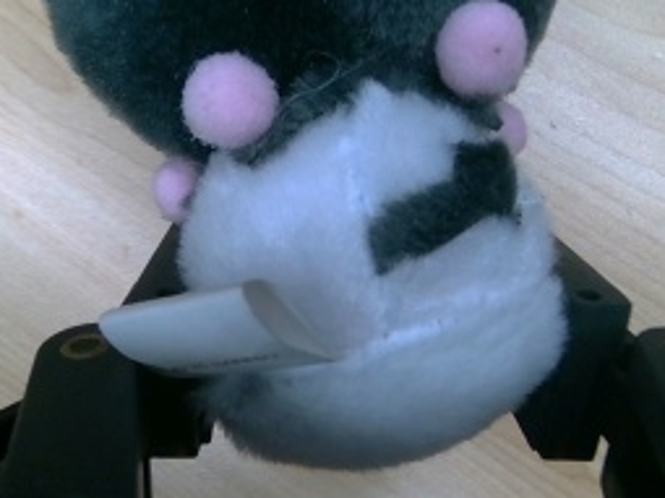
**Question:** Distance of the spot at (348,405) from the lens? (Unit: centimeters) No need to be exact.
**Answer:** 7 centimeters.

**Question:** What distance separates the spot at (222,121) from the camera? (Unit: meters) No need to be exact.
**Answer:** 0.06 meters.

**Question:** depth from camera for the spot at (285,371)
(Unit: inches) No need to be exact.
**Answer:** 3 inches.

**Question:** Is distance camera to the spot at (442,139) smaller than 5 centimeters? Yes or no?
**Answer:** No.

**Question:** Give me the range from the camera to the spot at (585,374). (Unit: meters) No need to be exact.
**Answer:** 0.08 meters.

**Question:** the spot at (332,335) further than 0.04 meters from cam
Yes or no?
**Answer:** Yes.

